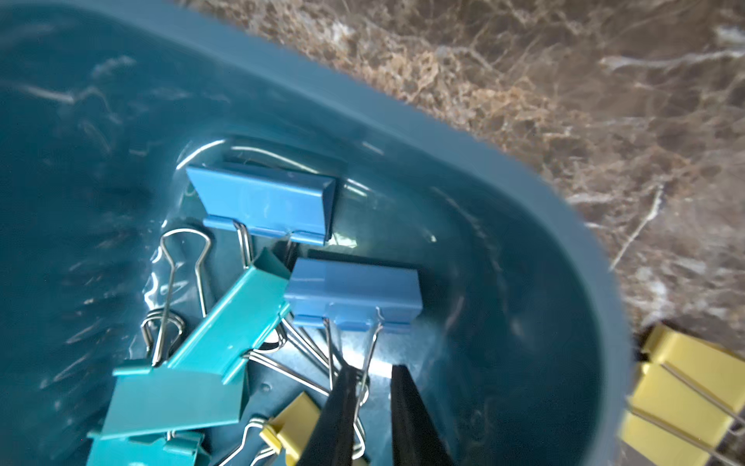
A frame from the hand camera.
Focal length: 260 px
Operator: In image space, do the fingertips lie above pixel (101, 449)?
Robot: Yes.
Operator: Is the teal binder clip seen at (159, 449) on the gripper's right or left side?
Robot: Left.
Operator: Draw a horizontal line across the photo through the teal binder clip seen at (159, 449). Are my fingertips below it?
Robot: No.
